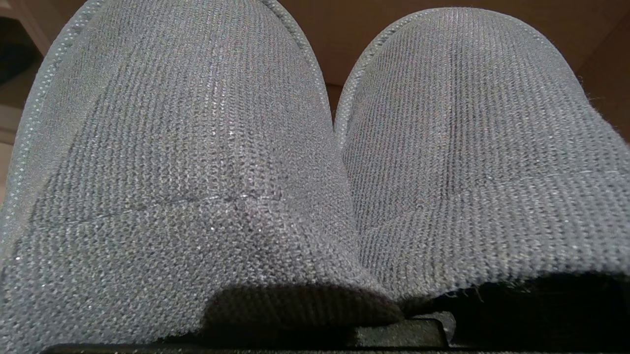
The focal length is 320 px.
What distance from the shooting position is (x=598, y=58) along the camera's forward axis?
839mm

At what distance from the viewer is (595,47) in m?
0.84

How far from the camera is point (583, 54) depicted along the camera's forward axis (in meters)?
0.86
